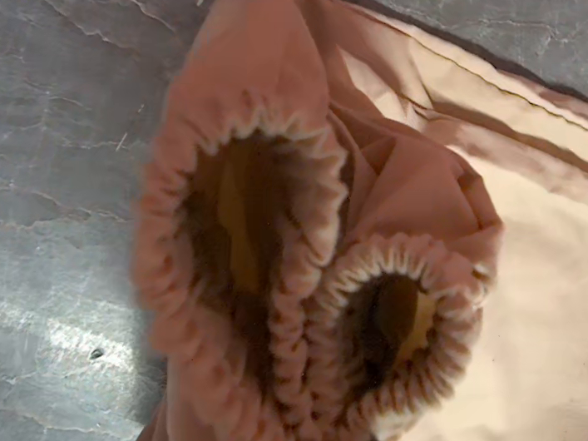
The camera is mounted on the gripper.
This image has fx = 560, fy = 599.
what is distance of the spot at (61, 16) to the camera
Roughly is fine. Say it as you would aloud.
Twenty-six centimetres

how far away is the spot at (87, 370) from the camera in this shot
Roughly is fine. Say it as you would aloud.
Thirty-one centimetres

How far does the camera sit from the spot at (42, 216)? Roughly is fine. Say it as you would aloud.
Twenty-eight centimetres

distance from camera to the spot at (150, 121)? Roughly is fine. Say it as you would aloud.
Twenty-eight centimetres

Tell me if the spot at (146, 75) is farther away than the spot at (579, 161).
No

